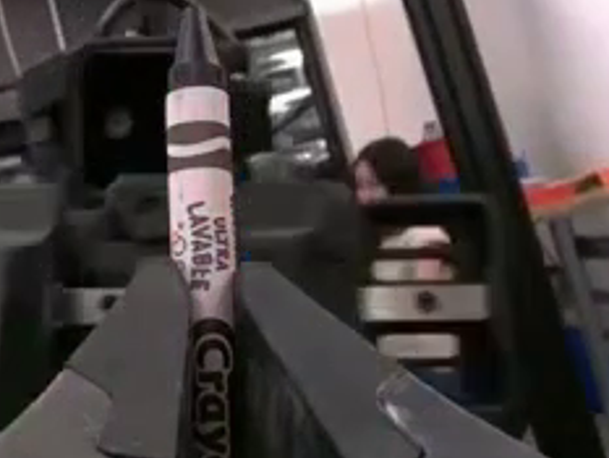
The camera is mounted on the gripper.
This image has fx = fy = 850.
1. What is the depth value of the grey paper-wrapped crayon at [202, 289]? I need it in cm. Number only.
10.1
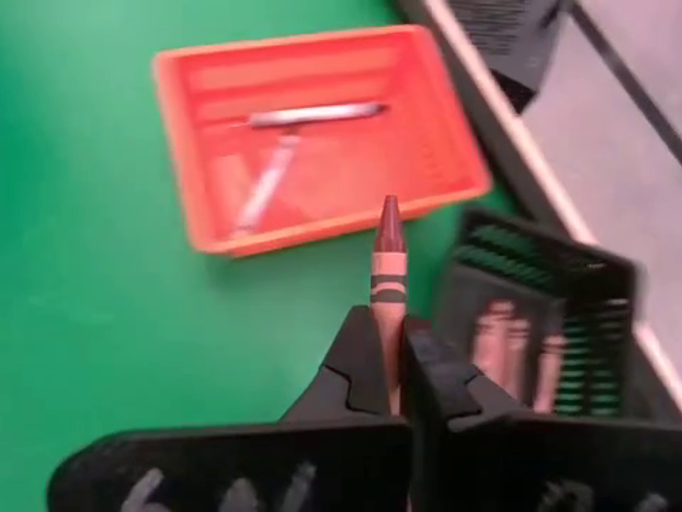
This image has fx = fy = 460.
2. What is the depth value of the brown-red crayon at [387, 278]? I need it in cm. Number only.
10.6
